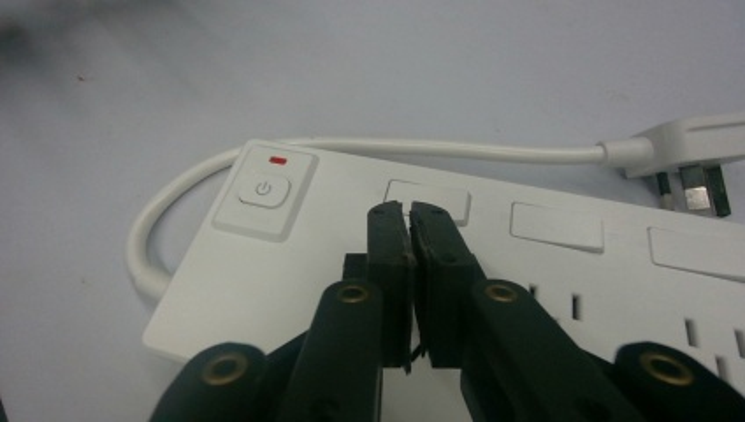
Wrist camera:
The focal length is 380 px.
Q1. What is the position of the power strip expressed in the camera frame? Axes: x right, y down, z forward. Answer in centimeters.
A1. (8.1, 1.9, 11.9)

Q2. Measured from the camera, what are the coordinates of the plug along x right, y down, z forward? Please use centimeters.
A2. (11.5, -2.3, 13.2)

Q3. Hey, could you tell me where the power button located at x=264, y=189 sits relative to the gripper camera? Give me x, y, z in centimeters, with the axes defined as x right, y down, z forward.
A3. (-3.9, -0.8, 13.8)

